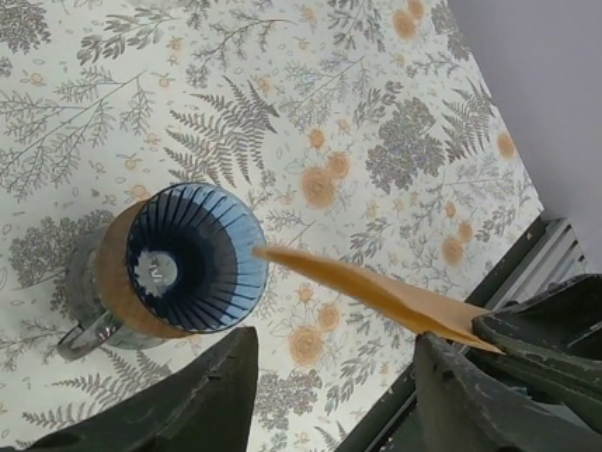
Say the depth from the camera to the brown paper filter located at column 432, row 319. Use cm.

About 19.2 centimeters.

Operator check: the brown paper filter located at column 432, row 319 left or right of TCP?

Right.

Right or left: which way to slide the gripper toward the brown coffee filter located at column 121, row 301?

Left.

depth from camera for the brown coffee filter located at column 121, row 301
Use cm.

About 34.5 centimeters.

